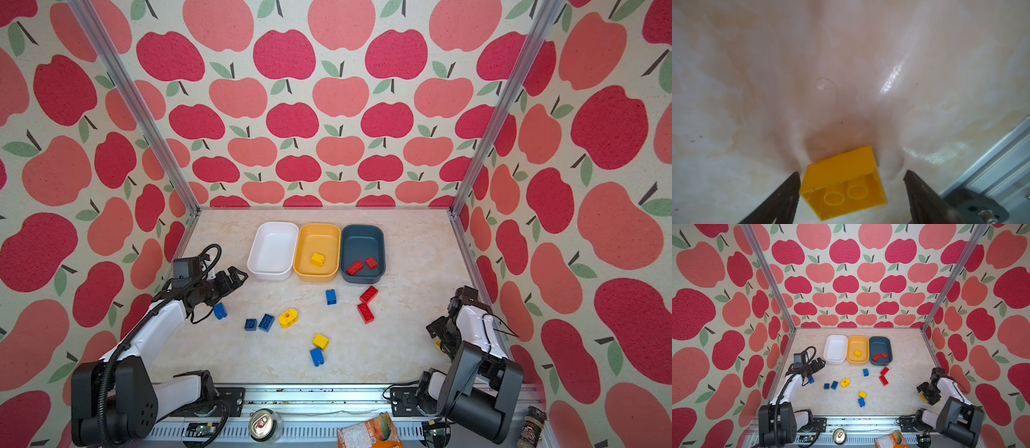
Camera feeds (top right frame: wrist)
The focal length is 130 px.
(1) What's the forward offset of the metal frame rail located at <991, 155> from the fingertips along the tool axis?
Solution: 1.4 centimeters
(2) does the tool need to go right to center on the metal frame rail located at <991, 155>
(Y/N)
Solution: Y
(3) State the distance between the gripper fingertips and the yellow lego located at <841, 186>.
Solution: 1.7 centimeters
